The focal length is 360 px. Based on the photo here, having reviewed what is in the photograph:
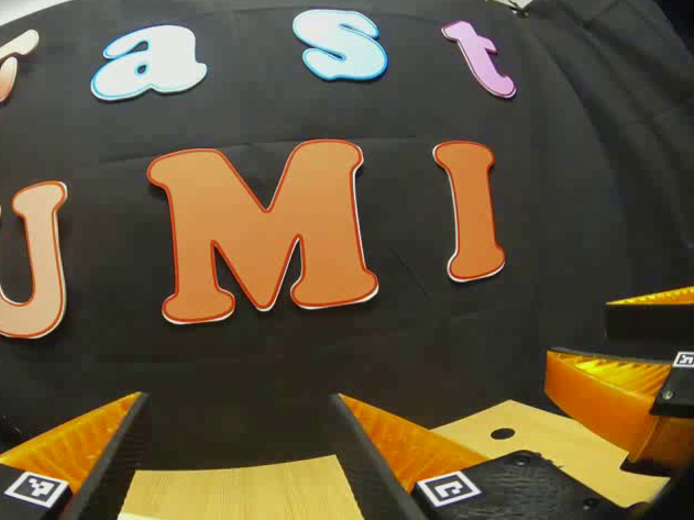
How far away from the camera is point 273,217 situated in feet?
1.85

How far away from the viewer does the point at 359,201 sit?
0.61 metres

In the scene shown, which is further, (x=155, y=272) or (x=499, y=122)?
(x=499, y=122)

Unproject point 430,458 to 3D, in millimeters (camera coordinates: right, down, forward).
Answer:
(34, 74, 100)

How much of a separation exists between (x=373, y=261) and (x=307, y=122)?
0.30 meters

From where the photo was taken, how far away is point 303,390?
1.971 ft

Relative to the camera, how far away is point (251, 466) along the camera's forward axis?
0.58m

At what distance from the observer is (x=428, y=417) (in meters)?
0.68

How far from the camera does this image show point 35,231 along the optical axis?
441 mm

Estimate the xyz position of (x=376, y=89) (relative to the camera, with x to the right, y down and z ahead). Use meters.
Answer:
(0.082, -0.376, 0.627)

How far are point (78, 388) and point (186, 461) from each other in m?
0.27

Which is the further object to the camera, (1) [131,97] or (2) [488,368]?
(2) [488,368]

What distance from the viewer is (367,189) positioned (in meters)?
0.61

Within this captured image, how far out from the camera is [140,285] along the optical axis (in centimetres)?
51.1

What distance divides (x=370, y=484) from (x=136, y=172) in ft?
1.98

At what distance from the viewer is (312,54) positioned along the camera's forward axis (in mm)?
578

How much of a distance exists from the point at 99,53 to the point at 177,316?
638 mm

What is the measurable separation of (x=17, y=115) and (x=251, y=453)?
93.0 cm

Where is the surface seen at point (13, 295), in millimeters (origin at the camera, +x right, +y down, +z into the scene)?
(-601, 82, 429)

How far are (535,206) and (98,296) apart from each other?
2.996ft
